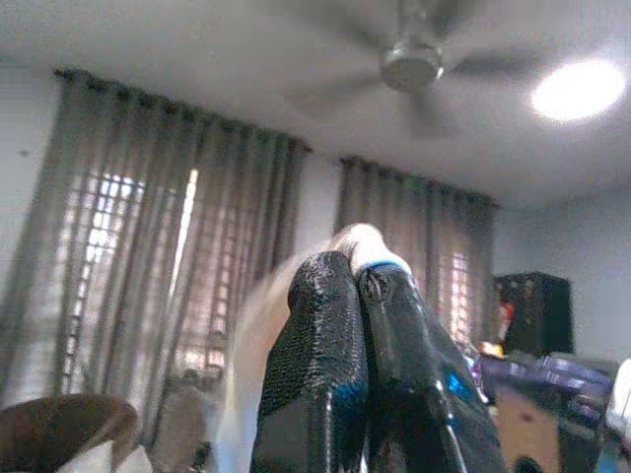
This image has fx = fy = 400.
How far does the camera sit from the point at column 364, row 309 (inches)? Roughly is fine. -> Depth: 3 in.
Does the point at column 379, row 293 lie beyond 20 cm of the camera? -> nope
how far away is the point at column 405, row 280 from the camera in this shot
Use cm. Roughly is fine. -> Roughly 8 cm.
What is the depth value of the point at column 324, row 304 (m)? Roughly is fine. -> I'd say 0.07 m.
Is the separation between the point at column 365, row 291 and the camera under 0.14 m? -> yep
